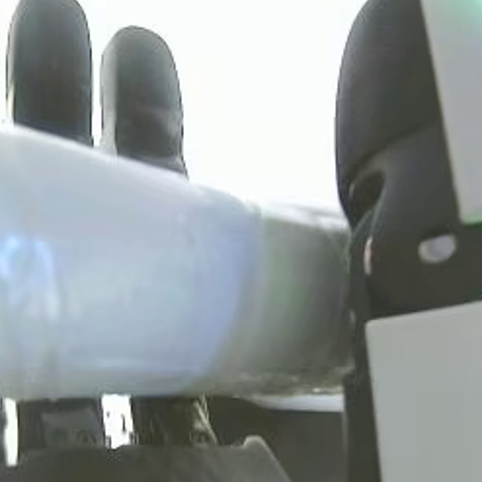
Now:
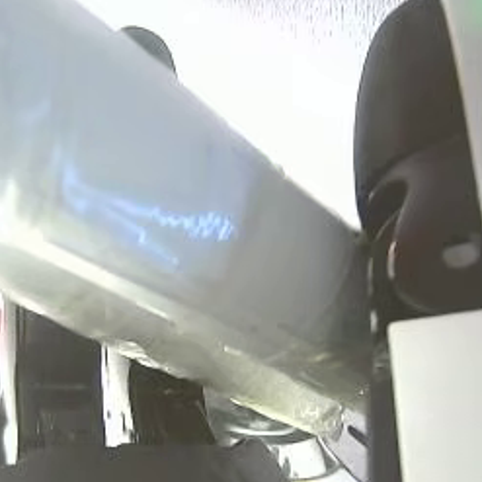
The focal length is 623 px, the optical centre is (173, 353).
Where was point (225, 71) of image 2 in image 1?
[100, 14]
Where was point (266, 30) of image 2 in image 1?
out of view
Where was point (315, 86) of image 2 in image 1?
out of view
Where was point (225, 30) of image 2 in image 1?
out of view
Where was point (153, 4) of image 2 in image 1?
out of view
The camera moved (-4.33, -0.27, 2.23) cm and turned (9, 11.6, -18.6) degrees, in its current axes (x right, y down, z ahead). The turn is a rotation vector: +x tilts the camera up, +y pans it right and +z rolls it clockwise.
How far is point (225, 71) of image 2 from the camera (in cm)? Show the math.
In image 1: (100, 14)
Lens distortion: too large to triangulate
Estimated depth ≈ 16.4 cm
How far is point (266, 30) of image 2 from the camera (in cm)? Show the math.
In image 1: out of view, so can't triangulate
Estimated depth ≈ 15.0 cm
